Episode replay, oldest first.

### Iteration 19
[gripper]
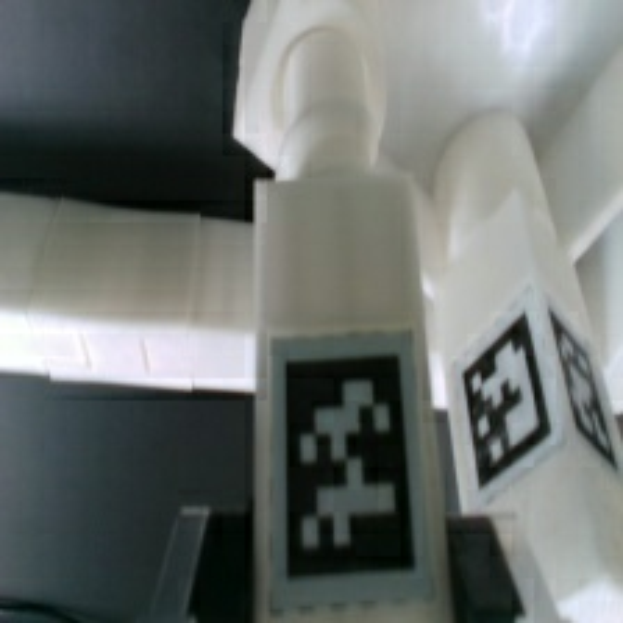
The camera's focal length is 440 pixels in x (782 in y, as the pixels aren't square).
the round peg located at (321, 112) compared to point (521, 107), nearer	the round peg located at (321, 112)
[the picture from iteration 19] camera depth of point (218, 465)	0.252m

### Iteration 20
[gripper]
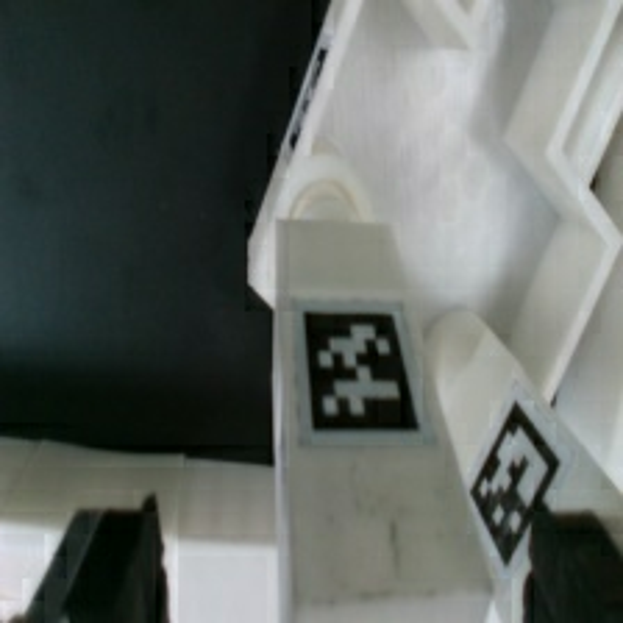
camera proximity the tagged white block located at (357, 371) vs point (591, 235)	the tagged white block located at (357, 371)
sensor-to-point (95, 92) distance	0.141m
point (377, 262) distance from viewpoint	0.101m

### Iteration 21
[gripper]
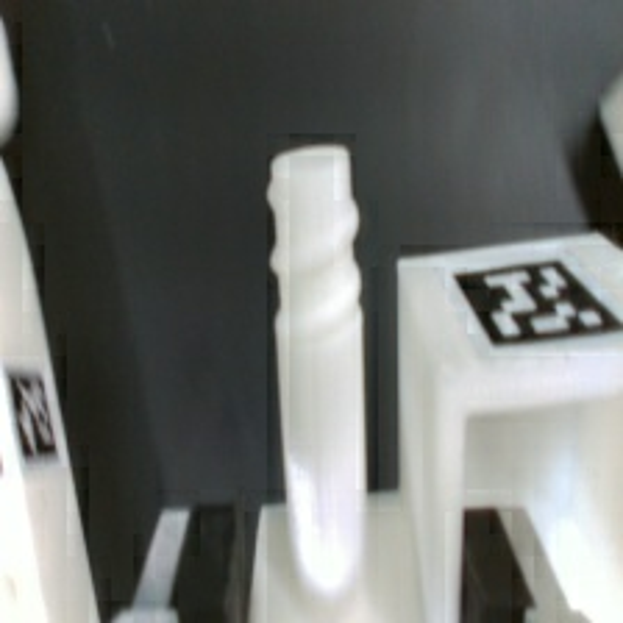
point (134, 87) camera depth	0.185m
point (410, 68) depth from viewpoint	0.180m
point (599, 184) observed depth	0.174m

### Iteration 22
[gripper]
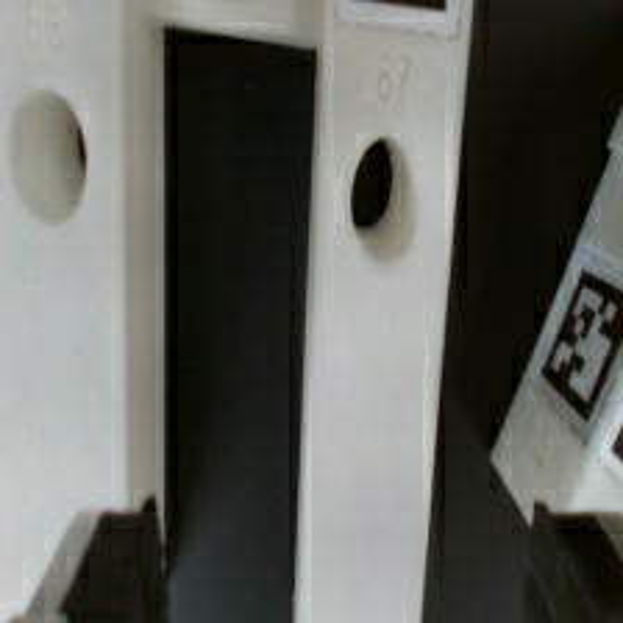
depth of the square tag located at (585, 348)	0.114m
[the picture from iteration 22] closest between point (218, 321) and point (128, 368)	point (128, 368)
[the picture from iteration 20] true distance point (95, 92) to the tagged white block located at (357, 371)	0.107m
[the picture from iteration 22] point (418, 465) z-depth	0.102m
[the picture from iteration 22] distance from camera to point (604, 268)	0.115m
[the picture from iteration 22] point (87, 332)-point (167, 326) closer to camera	point (87, 332)
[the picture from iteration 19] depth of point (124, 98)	0.143m
